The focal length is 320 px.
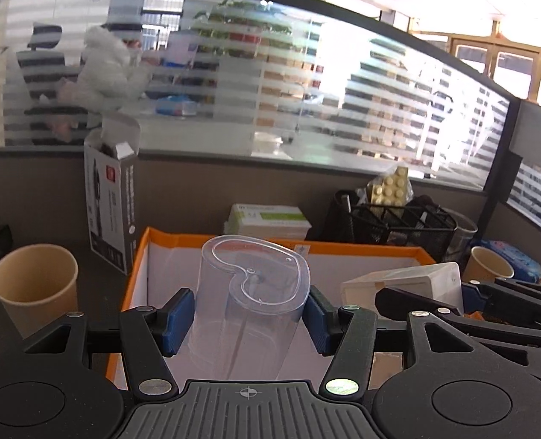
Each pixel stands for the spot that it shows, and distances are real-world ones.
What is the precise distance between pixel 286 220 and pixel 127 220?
0.19m

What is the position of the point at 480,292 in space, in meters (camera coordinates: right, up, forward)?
(0.132, -0.045, 0.164)

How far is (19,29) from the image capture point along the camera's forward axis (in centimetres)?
23.0

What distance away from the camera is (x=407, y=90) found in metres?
0.41

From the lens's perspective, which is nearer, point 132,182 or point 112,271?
point 132,182

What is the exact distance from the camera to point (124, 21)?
0.27 metres

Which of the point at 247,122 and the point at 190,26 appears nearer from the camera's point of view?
the point at 190,26

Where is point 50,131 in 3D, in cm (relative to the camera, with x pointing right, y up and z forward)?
(-26.2, 10.6, 30.5)

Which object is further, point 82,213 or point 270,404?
point 82,213

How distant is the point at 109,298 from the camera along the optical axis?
0.31 metres

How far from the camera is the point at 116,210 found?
1.003 ft

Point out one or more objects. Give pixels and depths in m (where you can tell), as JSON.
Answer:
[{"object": "clear heart-shaped container", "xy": [252, 307]}, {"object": "orange-rimmed tray", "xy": [356, 251], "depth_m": 0.305}]

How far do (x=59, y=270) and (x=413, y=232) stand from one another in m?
0.41

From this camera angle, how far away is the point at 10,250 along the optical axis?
313 millimetres

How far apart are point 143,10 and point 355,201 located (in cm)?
35.6

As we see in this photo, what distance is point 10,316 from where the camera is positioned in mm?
173

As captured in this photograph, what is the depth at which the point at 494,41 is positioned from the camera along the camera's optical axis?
3.01 metres

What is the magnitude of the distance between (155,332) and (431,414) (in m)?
0.08
